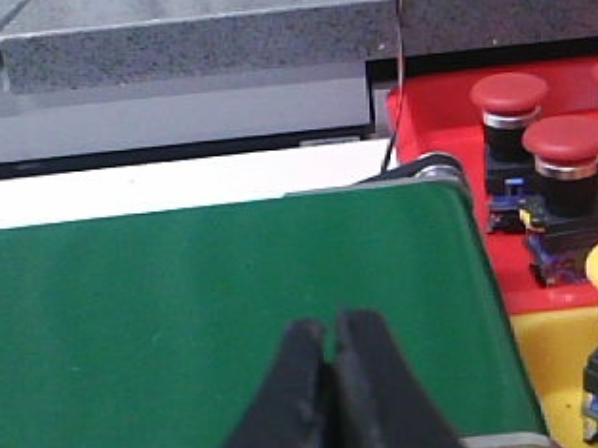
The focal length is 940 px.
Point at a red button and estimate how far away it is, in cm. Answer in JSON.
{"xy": [509, 92], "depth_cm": 45.4}
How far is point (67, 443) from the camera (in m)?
0.282
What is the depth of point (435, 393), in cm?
28.4
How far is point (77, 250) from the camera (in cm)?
37.9
